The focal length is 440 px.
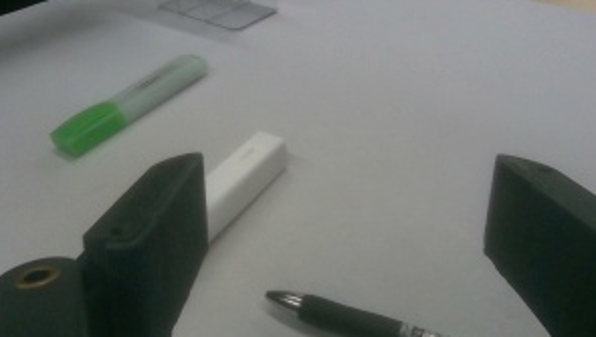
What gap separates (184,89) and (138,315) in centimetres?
27.8

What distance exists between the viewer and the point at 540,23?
362 millimetres

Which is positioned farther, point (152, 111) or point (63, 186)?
point (152, 111)

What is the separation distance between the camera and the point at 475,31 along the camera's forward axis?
14.22 inches

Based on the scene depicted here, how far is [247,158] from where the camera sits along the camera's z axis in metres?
0.226

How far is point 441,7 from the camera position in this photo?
0.406 meters

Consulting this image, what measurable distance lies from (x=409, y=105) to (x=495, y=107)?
5.5cm

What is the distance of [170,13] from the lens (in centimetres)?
44.6

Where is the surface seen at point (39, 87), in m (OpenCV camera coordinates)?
(-0.203, -0.064, 0.345)

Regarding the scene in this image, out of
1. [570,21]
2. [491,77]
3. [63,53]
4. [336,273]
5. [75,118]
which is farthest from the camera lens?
[63,53]

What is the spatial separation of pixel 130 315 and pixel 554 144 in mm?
250

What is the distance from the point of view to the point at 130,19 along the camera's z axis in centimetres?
44.0

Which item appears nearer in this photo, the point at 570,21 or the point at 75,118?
the point at 75,118

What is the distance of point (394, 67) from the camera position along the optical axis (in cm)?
32.5

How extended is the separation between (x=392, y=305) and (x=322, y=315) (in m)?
0.031

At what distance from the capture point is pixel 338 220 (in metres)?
0.217

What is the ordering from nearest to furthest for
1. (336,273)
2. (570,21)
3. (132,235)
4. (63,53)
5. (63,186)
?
(132,235) < (336,273) < (63,186) < (570,21) < (63,53)

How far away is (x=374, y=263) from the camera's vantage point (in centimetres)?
19.7

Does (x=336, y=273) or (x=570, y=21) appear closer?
(x=336, y=273)

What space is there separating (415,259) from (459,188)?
0.174ft

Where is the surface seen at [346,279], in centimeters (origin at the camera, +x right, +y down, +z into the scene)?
(2.1, 4.8, 19.2)

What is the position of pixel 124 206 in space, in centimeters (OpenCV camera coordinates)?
(-3.0, 0.6, 7.5)

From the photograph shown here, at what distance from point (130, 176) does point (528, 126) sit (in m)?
0.237
